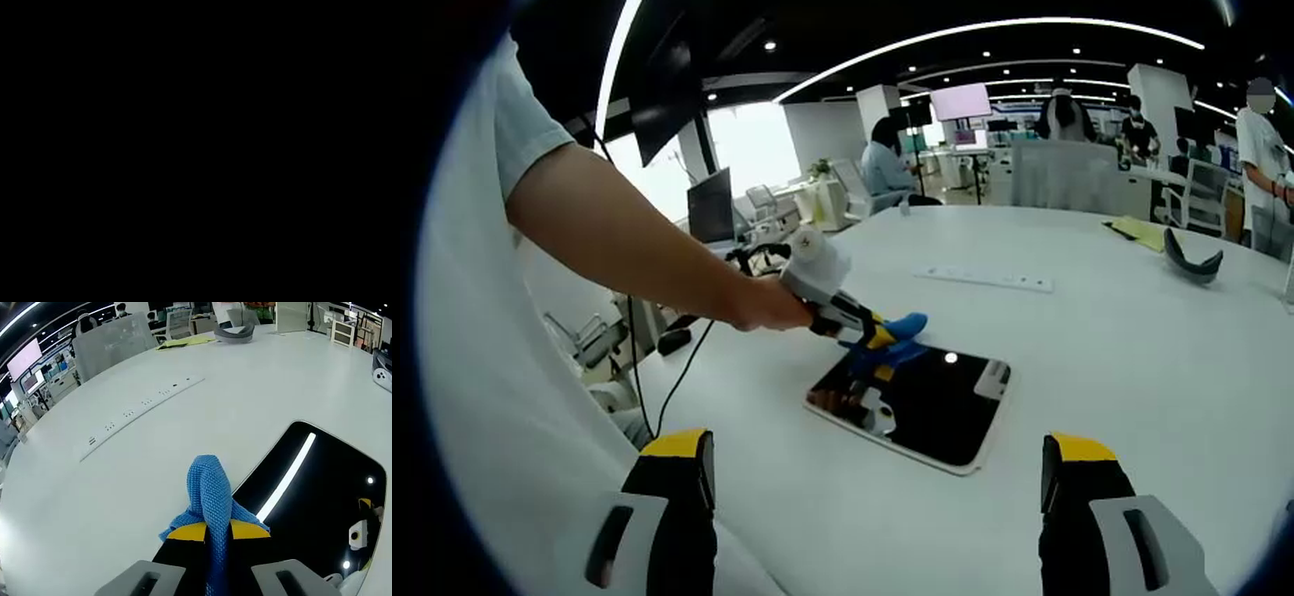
Give the 3D distance separating the blue knit cleaning cloth at (x=212, y=517) and pixel (x=258, y=425). In centimeters, please. Answer: ~15.0 centimeters
How far away from the viewer does the blue knit cleaning cloth at (x=212, y=517) sit (centimeters)? Answer: About 10.3 centimeters from the camera.
Depth-wise, which is further back, pixel (x=160, y=335) or pixel (x=222, y=454)? Answer: Pixel (x=160, y=335) is further.
Could you estimate how far pixel (x=121, y=460) is from the camera (centimeters)? Answer: Roughly 21.3 centimeters.
How far from the camera would you say pixel (x=214, y=502) is (centimeters)? Answer: About 10.9 centimeters from the camera.
Pixel (x=258, y=425) is how far from the camera (centimeters)? Answer: 21.0 centimeters.
When you look at this photo, can you tell me which of the two, pixel (x=321, y=407) or pixel (x=127, y=362), is positioned farther away from the camera that took it? Answer: Probably pixel (x=127, y=362).
So how far is pixel (x=121, y=460) from pixel (x=127, y=362) (centimeters)? Answer: Straight line: 66.8 centimeters.
